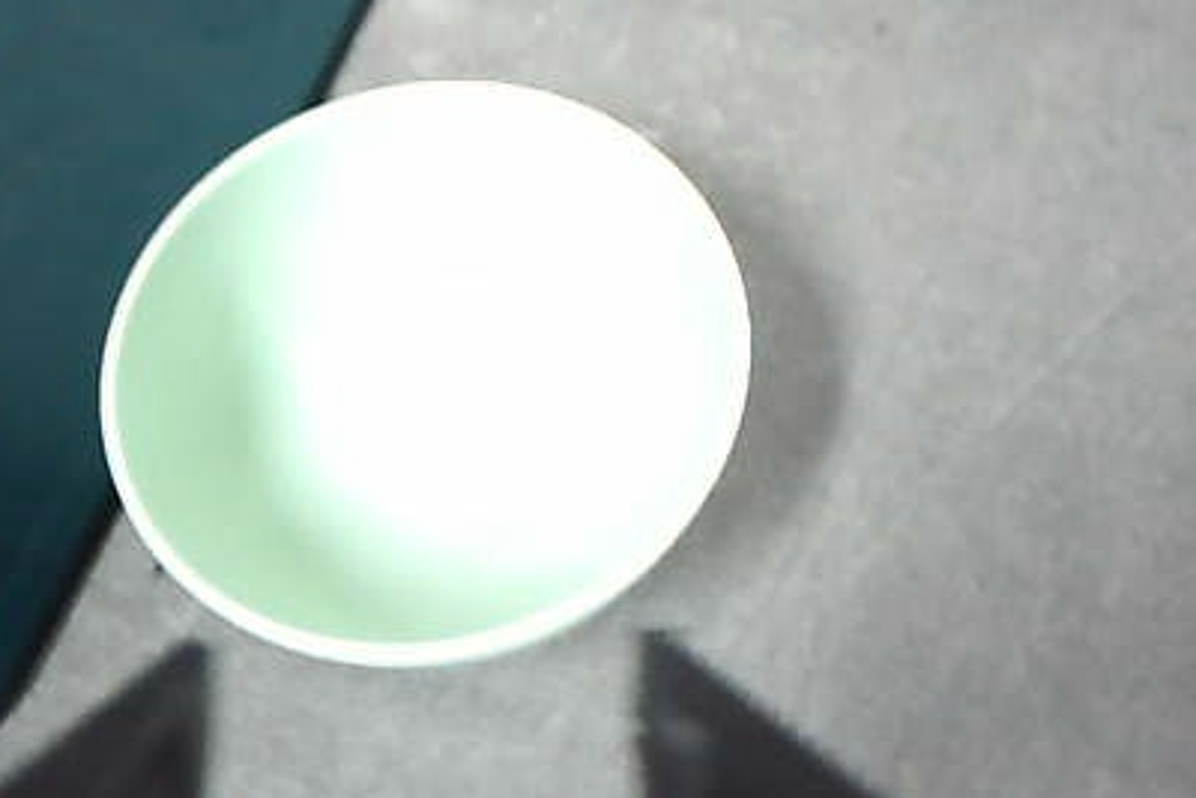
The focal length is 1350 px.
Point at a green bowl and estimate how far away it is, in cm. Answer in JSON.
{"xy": [429, 366], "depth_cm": 34.4}
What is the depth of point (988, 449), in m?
0.31
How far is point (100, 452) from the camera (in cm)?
34.0
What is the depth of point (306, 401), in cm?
34.5
